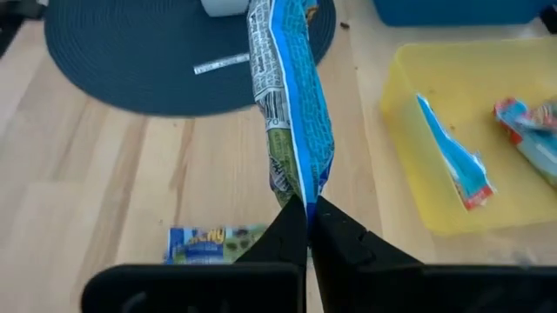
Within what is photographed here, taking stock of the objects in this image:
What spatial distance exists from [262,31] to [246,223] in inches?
6.95

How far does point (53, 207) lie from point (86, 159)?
0.163 ft

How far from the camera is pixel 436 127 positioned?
27.7cm

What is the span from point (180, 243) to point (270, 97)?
0.164 meters

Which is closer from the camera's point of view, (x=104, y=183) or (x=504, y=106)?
(x=104, y=183)

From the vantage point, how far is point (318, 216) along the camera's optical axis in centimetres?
8.7

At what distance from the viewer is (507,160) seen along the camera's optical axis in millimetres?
299

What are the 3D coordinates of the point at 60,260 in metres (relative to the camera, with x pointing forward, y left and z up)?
(0.226, 0.179, -0.083)

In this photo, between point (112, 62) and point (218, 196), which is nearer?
point (218, 196)

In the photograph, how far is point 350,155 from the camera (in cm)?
28.9

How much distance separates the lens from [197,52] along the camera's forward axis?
33.6 cm

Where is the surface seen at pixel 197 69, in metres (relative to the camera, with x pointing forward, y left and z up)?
(0.325, 0.095, 0.103)

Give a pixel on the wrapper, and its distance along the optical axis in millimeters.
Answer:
(291, 113), 98 millimeters

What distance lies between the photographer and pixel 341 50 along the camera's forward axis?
35.7 centimetres

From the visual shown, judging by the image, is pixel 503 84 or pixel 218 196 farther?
pixel 503 84

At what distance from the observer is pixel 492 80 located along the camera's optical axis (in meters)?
0.332

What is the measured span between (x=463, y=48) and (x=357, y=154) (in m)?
0.152

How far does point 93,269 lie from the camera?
0.225 metres
